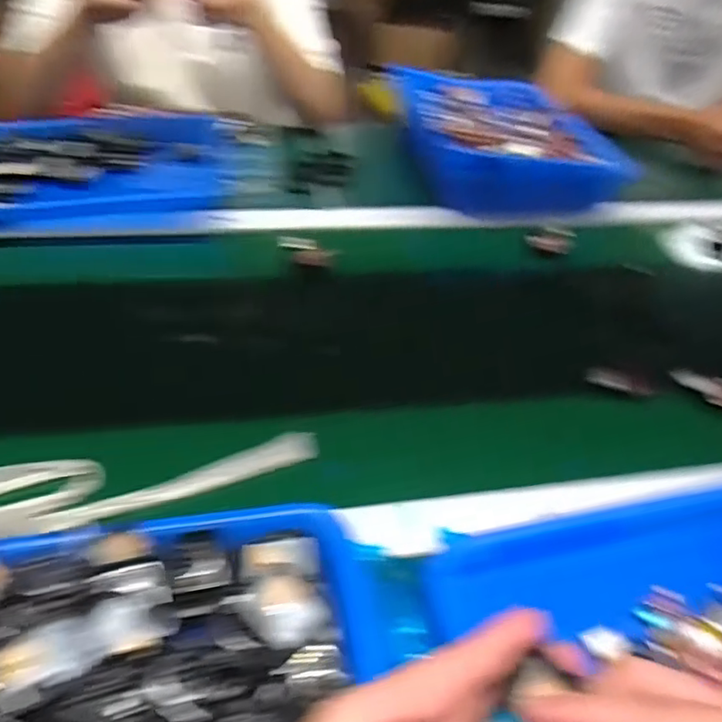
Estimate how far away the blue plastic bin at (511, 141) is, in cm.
87.6
